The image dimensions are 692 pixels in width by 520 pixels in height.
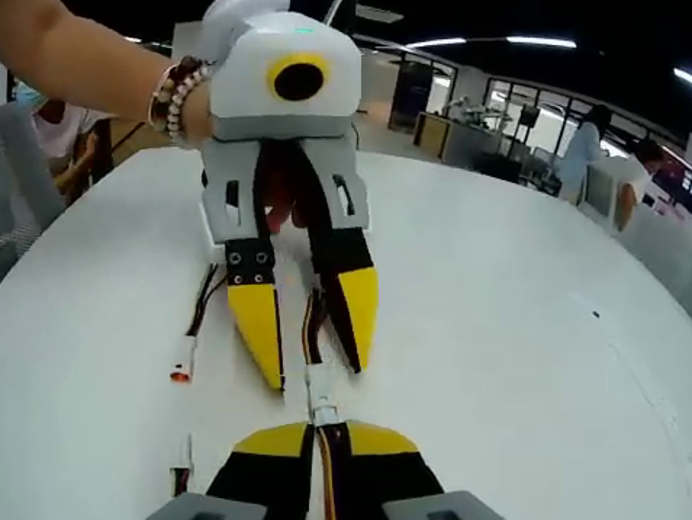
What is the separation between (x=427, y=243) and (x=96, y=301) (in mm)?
288

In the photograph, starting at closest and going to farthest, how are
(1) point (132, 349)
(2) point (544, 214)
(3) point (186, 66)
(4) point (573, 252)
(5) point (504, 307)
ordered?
(1) point (132, 349)
(3) point (186, 66)
(5) point (504, 307)
(4) point (573, 252)
(2) point (544, 214)

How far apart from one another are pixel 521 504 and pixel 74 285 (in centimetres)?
30.9

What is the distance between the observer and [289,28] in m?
0.107

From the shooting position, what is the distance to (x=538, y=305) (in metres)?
0.244

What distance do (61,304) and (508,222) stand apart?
0.536 meters

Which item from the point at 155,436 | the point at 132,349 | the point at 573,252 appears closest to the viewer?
the point at 155,436

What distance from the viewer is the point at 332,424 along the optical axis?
0.121 meters

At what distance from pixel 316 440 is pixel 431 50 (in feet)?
21.844

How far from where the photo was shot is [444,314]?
0.208 meters

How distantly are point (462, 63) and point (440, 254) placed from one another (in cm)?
655.6

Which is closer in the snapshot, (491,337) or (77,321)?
(77,321)

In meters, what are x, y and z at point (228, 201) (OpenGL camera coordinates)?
(-0.057, 0.030, -0.142)

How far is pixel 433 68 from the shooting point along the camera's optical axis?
196.22 inches

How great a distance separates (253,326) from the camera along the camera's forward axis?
0.128 metres

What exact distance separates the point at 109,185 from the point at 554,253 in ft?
2.077

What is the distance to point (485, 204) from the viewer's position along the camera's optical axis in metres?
0.479

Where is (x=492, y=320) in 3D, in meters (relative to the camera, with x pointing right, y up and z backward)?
(0.113, -0.044, -0.213)

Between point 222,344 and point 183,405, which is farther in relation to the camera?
point 222,344

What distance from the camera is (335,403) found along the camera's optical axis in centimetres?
13.4

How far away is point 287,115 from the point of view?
13.8 cm

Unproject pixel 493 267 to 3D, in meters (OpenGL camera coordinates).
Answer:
(0.151, -0.005, -0.286)

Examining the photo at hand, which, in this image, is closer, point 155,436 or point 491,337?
point 155,436
